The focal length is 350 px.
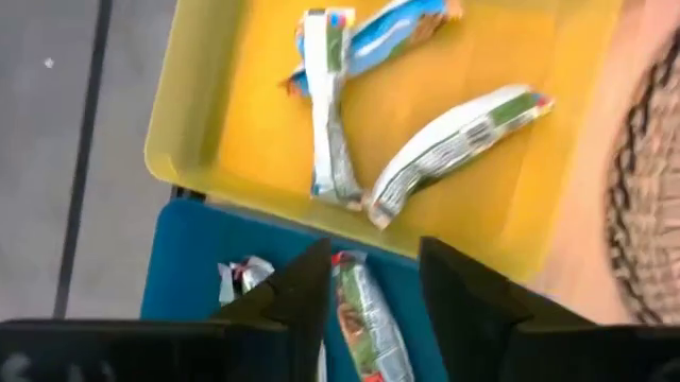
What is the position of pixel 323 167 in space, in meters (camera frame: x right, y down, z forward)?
(-0.013, -0.019, 0.234)

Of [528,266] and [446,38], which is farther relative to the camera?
[446,38]

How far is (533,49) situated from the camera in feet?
0.753

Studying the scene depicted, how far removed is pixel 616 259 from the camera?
0.709 feet

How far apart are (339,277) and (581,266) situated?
0.160 m

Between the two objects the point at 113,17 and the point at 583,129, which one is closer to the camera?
the point at 583,129

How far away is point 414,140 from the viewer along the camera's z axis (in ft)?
0.718

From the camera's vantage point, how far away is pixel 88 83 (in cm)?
127.4

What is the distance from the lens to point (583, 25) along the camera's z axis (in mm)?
224

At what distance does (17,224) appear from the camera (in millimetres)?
1398

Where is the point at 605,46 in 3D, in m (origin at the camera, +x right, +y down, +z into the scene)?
(0.171, -0.097, 0.221)

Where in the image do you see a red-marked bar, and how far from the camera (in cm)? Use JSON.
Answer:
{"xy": [362, 312], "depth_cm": 22.6}

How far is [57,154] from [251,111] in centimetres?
147.3

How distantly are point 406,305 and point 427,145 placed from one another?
115 millimetres

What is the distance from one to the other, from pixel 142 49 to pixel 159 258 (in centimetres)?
126.9

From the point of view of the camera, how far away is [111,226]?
4.150ft

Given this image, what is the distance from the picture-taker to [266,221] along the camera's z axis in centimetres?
21.3
